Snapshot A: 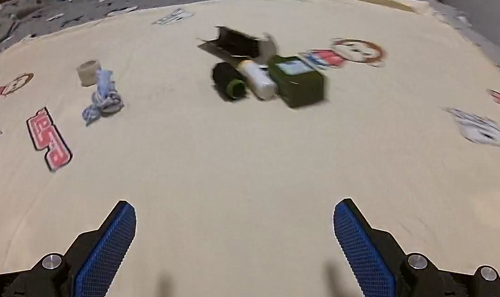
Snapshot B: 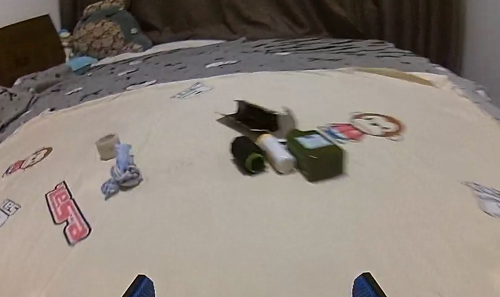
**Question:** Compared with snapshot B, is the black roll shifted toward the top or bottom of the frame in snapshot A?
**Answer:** top

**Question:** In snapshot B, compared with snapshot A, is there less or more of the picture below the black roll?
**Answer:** less

